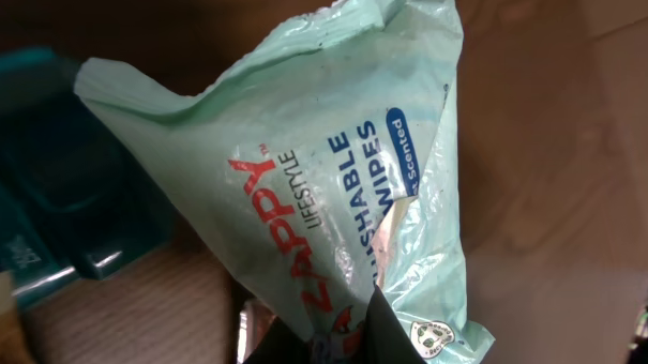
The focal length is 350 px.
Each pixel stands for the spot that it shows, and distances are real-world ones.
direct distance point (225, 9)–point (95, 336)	160 mm
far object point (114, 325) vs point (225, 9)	point (225, 9)
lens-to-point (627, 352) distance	460 mm
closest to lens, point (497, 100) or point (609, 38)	point (497, 100)
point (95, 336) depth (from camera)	133 mm
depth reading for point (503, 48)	351 mm
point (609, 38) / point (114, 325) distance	699 mm
